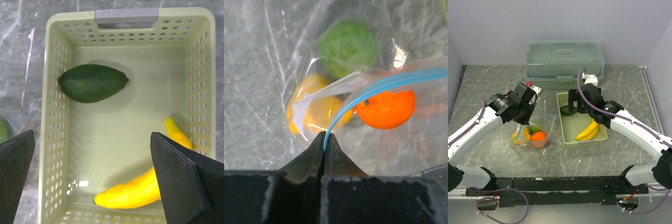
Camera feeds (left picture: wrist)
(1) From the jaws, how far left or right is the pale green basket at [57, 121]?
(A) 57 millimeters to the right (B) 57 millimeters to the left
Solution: B
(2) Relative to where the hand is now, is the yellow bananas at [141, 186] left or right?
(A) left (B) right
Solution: B
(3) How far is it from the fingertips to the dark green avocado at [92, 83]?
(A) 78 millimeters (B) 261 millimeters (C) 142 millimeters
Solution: C
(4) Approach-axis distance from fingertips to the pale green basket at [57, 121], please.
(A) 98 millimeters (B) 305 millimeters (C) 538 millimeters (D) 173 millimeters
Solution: A
